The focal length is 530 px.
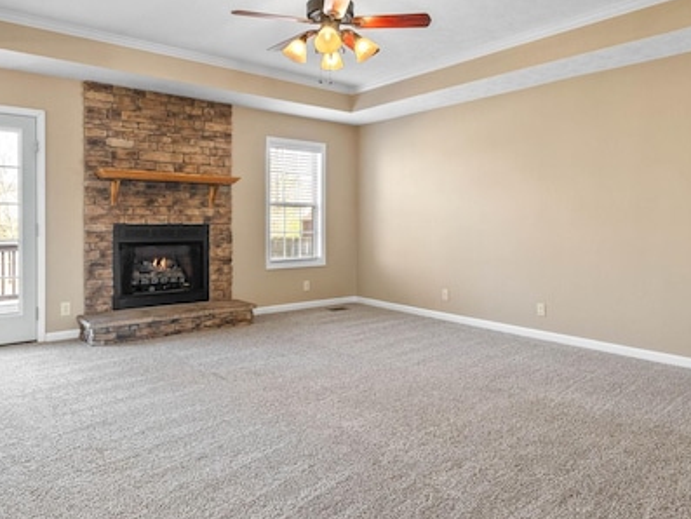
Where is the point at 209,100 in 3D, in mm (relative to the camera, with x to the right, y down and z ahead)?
(-1531, -1803, 5786)

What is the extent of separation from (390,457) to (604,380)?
214 centimetres

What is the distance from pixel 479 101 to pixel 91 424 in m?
4.80

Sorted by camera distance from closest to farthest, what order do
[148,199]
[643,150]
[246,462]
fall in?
[246,462] < [643,150] < [148,199]

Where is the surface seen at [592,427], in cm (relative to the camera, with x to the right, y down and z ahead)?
(142, 95, 314)

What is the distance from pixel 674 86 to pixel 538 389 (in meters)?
2.73

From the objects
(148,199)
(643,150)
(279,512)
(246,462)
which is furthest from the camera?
(148,199)

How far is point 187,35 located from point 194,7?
27.0 inches

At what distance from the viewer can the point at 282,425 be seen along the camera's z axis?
10.2 ft

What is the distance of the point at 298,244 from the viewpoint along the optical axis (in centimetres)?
697

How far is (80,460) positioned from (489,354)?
3.33m

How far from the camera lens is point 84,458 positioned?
266 centimetres

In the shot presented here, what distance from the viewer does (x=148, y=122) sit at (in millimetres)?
5445

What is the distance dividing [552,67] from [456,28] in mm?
934

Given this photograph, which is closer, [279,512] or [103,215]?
[279,512]

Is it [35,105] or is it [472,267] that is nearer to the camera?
[35,105]

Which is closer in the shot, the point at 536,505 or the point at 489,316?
the point at 536,505

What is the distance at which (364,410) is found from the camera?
133 inches

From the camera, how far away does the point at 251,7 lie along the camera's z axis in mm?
3938

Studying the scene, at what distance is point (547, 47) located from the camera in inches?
176

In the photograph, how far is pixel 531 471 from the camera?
2.60 m

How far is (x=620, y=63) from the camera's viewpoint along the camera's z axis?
4.48 meters

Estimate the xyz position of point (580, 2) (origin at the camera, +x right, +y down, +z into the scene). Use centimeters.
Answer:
(177, -194, 388)
